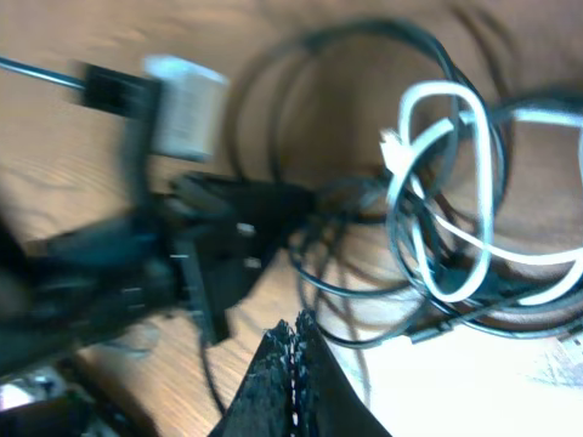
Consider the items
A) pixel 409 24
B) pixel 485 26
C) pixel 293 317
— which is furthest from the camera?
pixel 293 317

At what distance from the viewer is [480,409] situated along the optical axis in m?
0.203

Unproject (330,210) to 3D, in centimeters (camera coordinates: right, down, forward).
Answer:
(2.6, -0.5, 26.5)

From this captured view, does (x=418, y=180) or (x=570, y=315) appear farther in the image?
(x=418, y=180)

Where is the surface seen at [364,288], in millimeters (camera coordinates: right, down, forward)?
(45, 43, 246)

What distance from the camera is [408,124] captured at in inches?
9.22

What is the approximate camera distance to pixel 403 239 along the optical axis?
227 millimetres

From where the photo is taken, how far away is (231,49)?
338mm

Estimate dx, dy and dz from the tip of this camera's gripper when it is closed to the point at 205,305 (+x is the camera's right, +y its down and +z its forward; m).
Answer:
(-0.034, 0.004, 0.078)

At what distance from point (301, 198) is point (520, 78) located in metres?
0.132

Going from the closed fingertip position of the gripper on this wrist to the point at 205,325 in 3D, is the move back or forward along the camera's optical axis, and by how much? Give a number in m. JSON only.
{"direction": "forward", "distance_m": 0.083}

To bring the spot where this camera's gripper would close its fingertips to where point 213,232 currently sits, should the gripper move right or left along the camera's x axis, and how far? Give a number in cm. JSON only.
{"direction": "left", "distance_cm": 3.2}

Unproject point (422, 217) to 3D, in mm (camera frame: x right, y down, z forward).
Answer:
(71, 0, 218)

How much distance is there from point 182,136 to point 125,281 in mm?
71

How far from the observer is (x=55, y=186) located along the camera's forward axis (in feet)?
1.747

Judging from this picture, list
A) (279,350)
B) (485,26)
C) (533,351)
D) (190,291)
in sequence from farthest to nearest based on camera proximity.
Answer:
1. (485,26)
2. (533,351)
3. (190,291)
4. (279,350)

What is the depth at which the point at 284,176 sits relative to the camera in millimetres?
291

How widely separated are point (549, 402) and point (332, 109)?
20.3 cm

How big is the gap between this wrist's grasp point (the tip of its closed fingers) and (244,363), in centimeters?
22.0

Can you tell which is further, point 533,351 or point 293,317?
point 293,317

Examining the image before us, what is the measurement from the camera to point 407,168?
0.696ft

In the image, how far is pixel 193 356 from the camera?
0.335 m

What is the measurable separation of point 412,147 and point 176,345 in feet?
0.865

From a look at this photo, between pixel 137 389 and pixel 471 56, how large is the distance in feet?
1.287

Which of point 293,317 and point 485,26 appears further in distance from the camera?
point 293,317

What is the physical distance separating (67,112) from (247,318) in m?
0.420

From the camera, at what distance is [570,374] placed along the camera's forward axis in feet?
0.600
